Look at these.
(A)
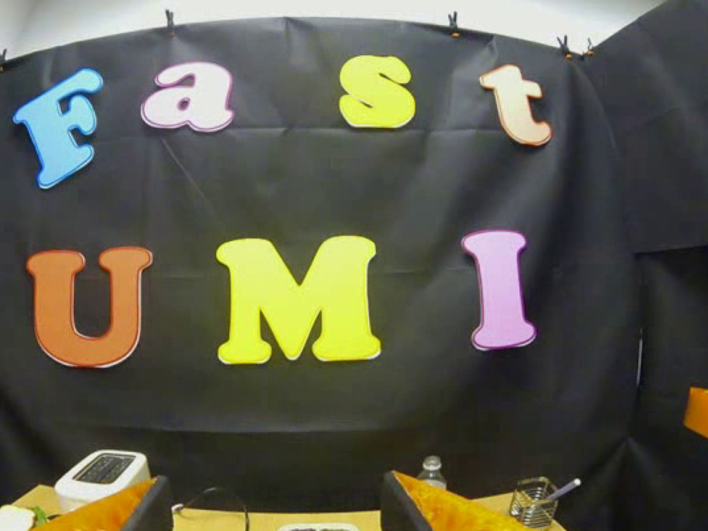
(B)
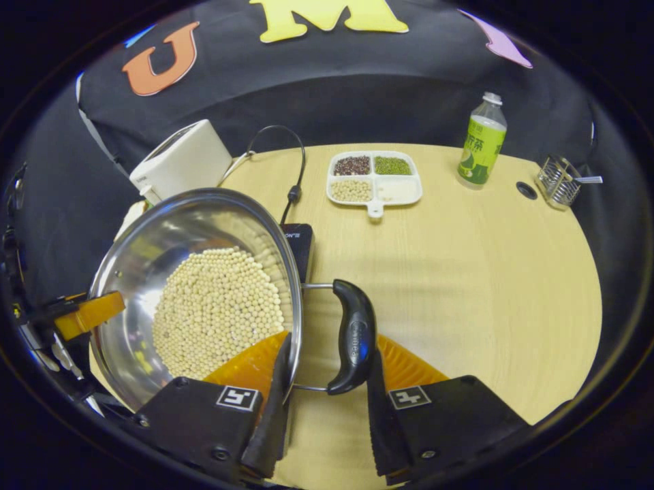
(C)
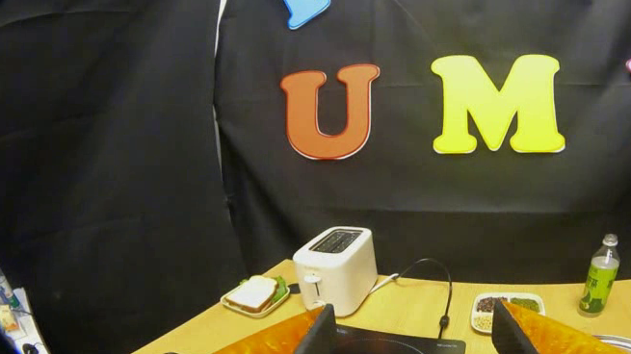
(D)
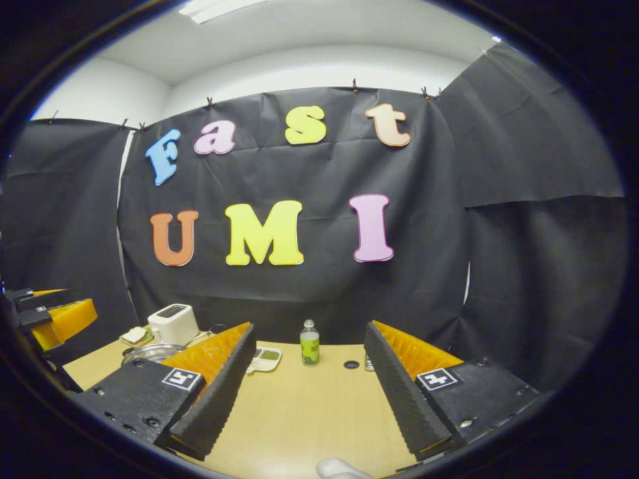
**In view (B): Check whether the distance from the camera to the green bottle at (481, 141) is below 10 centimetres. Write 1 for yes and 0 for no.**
0

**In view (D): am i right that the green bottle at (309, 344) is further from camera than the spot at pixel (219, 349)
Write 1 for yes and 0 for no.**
1

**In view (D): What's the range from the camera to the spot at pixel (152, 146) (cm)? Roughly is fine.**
91 centimetres

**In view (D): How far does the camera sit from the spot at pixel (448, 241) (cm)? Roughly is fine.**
83 centimetres

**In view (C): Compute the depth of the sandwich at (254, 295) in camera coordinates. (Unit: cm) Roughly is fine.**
65 centimetres

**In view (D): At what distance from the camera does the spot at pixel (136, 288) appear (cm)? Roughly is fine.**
88 centimetres

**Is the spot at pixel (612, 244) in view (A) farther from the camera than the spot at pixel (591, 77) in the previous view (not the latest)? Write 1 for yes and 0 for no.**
1

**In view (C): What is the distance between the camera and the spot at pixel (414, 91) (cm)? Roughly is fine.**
72 centimetres

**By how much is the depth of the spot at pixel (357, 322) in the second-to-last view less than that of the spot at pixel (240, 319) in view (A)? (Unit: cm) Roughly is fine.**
25 centimetres

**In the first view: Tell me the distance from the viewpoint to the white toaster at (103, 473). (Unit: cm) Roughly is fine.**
54 centimetres

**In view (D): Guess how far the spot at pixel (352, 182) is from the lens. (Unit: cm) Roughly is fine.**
89 centimetres

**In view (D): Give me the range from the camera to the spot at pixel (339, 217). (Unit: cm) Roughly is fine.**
89 centimetres

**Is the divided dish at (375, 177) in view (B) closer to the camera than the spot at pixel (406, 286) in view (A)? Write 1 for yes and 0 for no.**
1

